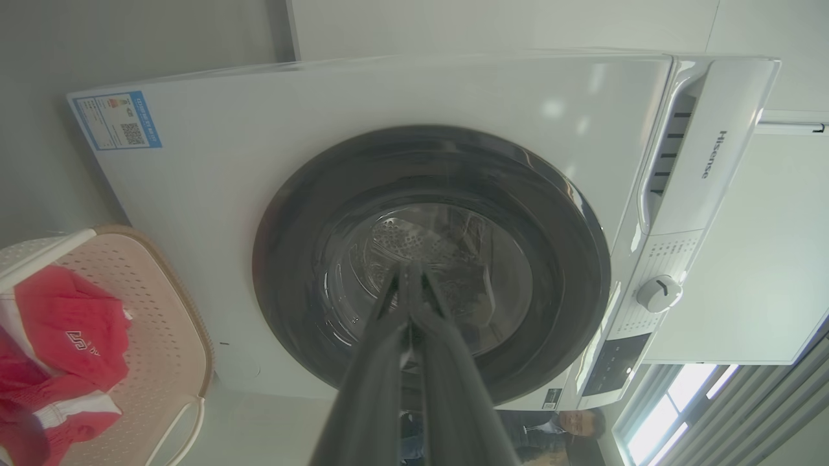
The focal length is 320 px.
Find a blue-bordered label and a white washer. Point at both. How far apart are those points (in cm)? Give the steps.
Blue-bordered label: at (113, 114), depth ≈ 37.7 cm
White washer: at (205, 138), depth ≈ 38.2 cm
Offset in the image plane ≈ 12.5 cm
Depth offset = 38.2 - 37.7 = 0.5 cm
Total distance = sqrt(offset in the image plane^2 + depth offset^2) = sqrt(12.5^2 + 0.5^2) = 12.5 cm
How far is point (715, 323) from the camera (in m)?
0.592
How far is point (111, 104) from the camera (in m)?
0.370
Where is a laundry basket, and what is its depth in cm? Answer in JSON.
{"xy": [107, 253], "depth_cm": 37.4}
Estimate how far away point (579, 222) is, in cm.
34.9
